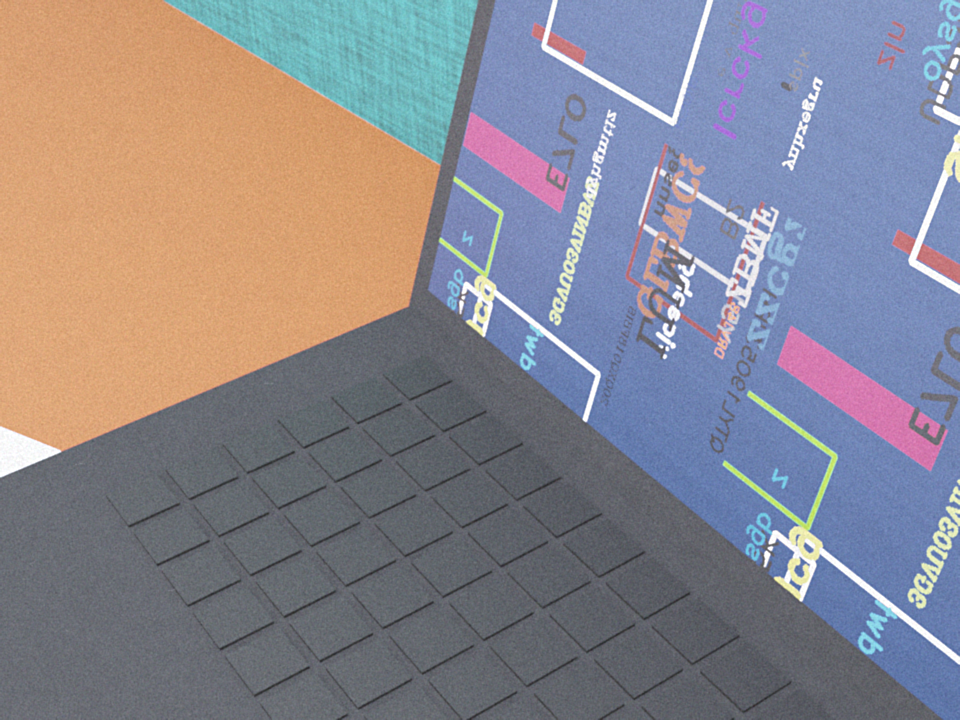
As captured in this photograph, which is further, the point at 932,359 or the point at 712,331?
the point at 712,331

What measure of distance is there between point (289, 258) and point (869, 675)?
276mm

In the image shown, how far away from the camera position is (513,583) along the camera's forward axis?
16.04 inches

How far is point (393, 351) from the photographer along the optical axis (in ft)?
1.613

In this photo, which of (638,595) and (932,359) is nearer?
(932,359)

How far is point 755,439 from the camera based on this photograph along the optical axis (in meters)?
0.394

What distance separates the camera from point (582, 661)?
385mm

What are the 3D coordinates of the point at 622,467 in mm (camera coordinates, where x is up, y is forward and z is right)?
(-31, 437, 41)

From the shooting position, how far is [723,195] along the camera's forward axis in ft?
1.291

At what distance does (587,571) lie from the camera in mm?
410

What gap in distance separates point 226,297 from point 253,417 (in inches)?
3.41

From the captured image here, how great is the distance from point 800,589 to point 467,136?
0.591ft

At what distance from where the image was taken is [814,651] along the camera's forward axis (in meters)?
0.385

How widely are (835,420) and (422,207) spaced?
9.88 inches

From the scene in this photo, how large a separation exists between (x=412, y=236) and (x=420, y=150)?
0.062m

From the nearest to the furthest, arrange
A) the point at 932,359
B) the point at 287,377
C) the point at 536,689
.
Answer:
the point at 932,359, the point at 536,689, the point at 287,377

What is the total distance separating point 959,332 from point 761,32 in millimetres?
92

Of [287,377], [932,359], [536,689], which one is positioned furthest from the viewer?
[287,377]

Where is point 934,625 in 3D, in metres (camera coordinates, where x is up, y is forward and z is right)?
(-0.062, 0.355, 0.107)

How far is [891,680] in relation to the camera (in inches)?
14.46

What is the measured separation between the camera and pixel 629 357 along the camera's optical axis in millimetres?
429

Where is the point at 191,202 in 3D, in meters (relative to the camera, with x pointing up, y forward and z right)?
(0.062, 0.593, -0.114)

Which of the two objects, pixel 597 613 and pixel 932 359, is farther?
pixel 597 613
